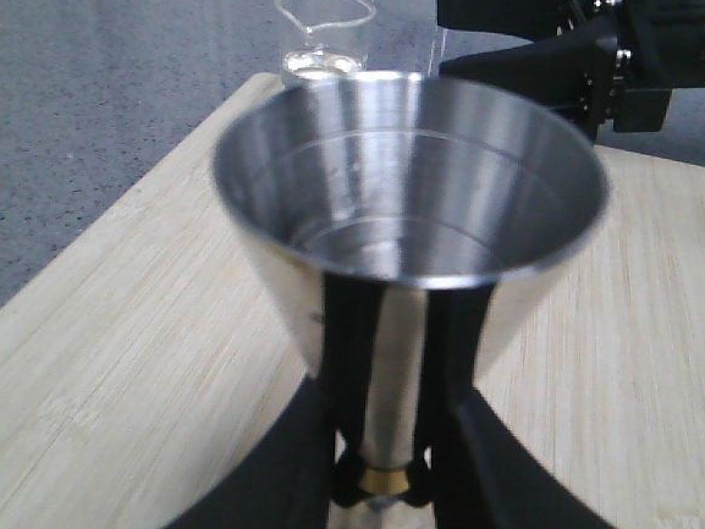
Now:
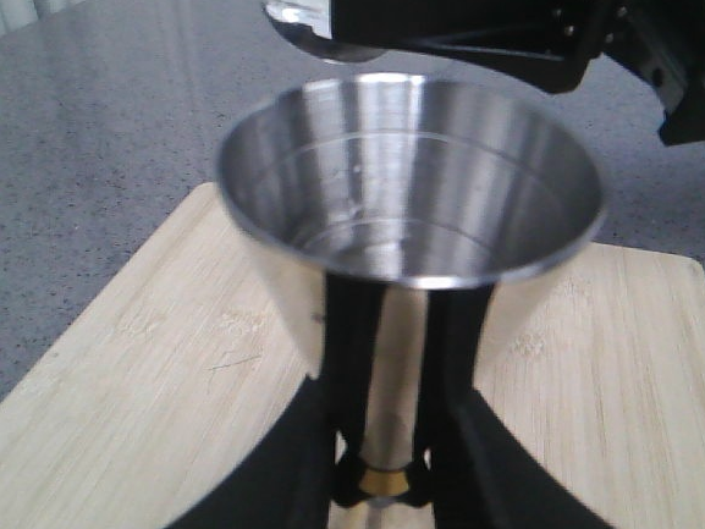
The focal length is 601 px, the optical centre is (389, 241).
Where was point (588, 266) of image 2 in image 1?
[618, 168]
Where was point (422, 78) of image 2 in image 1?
moved
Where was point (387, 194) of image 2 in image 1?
moved
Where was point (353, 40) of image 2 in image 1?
moved
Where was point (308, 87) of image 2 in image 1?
moved
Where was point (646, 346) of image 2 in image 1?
[669, 232]
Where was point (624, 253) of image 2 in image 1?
[652, 161]
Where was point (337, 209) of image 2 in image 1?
moved
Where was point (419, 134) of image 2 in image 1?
moved
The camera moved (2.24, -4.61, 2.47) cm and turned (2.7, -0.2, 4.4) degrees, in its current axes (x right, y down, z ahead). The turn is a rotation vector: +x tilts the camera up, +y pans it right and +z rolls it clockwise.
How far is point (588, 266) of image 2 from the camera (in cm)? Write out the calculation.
In image 1: (618, 168)
Lens distortion: small
Without the rotation = (618, 168) rotated by (-2.7, 0.2, -4.4) degrees = (614, 179)
Parallax in y = 179 - 266 = -87 px
Pixels from centre = 179 - 241 = -62 px
Depth = (focal length * move down - pixels from centre * move ahead) / parallax = (601 * (-4.61) - (-62) * 2.47) / (-87) = (-2770.61 - (-153.14)) / (-87) = -2617.47 / (-87) = 30.1 cm
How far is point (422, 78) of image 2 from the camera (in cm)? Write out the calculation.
In image 1: it moved, so can't triangulate
Estimated depth ≈ 8.9 cm
